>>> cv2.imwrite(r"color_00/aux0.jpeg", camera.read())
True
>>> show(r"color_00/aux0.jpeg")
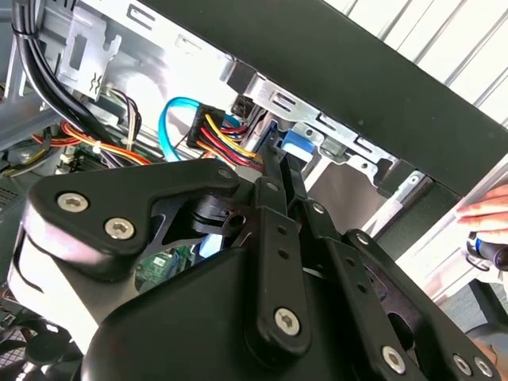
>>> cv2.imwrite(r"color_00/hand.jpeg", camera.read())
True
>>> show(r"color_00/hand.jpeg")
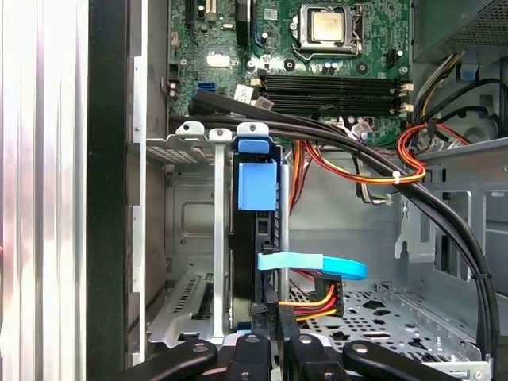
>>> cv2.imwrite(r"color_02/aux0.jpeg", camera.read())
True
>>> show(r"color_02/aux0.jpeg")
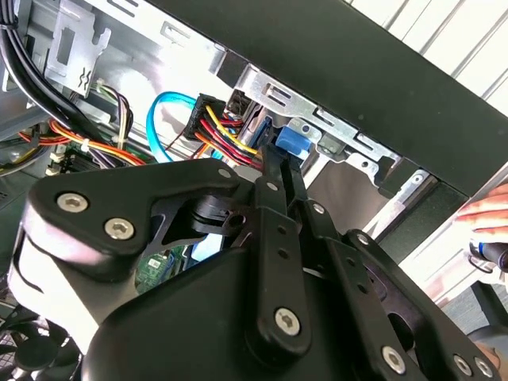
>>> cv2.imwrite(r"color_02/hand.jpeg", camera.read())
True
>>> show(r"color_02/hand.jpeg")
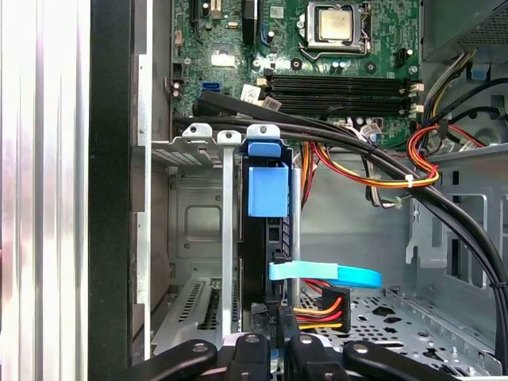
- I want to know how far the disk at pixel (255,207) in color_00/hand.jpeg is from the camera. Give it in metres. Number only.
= 0.171
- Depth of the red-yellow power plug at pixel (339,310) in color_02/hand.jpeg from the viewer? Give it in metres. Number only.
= 0.172
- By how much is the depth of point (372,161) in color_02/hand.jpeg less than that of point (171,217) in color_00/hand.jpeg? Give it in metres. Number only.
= 0.070
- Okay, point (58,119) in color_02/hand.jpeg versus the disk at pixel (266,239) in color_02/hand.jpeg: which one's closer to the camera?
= disk at pixel (266,239) in color_02/hand.jpeg
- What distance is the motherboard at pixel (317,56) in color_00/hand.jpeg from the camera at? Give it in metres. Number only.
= 0.317
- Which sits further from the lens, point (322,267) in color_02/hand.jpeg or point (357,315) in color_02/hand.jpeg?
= point (357,315) in color_02/hand.jpeg
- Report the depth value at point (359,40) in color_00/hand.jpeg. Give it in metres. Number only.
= 0.316
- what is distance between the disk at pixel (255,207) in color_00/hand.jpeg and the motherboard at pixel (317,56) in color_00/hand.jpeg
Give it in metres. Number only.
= 0.217
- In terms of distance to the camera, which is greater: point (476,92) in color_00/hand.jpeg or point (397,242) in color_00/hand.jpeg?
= point (476,92) in color_00/hand.jpeg
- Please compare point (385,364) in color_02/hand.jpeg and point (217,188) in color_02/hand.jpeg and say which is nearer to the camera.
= point (385,364) in color_02/hand.jpeg
